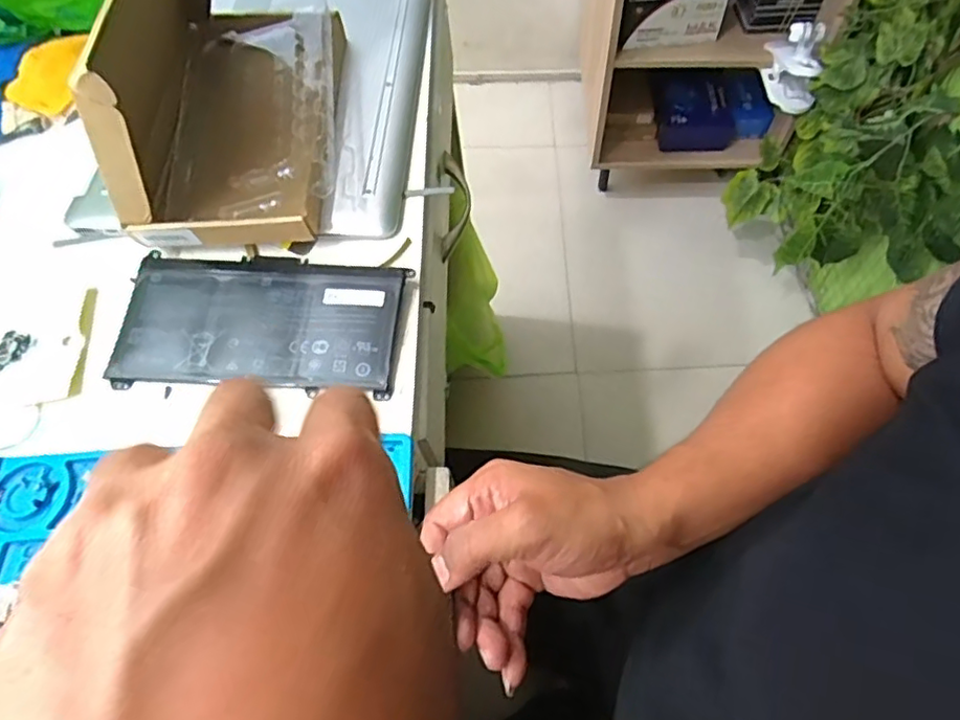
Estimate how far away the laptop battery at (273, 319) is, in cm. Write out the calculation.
Opposite edges: (122, 321), (398, 331)
Actual size: about 18.7 cm
Apparent size = sqrt((398 - 122)^2 + (331 - 321)^2) = 276 px
Focal length: about 620 px
Depth = focal length * actual size / apparent size = 620 * 18.7 / 276 = 42.0 cm
